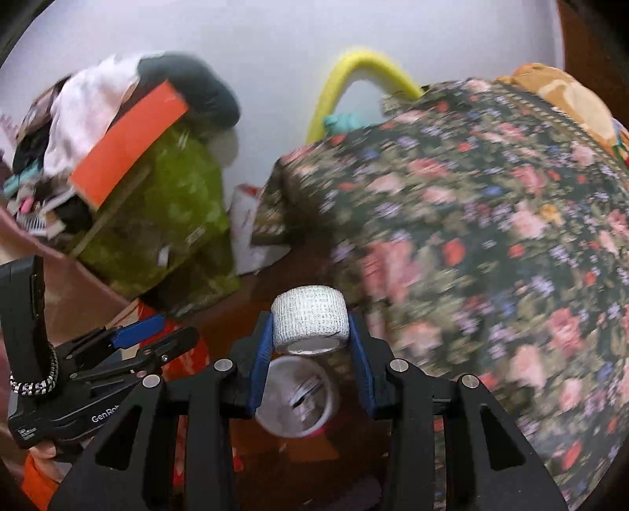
depth to the white bandage roll at (x=311, y=317): 4.1 inches
depth order the surface at (x=258, y=344) vs the surface at (x=420, y=116) - farther: the surface at (x=420, y=116)
the white bin at (x=296, y=399) → the white bandage roll at (x=311, y=317) length: 23.9 inches
d(the surface at (x=505, y=310), the surface at (x=413, y=115)): 13.8 inches
camera-to-surface at (x=150, y=330) distance: 7.3 inches
